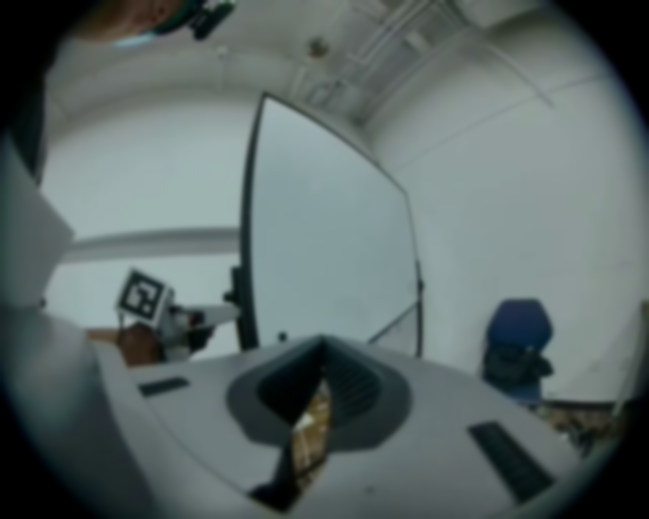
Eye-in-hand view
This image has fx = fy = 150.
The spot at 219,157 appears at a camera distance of 87.7 centimeters.
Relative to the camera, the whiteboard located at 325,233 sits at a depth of 46.2 centimeters.
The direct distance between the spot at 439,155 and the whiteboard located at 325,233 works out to 145.5 centimeters.
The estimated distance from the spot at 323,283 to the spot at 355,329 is 23.1 centimeters.
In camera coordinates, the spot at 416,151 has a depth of 122.3 centimeters.
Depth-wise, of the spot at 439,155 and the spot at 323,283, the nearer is the spot at 323,283.
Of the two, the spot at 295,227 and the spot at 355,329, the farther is the spot at 355,329.
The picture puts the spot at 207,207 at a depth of 82.8 centimeters.
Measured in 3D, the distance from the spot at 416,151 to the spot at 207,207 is 188.2 centimeters.
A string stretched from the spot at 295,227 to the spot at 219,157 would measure 109.8 centimeters.
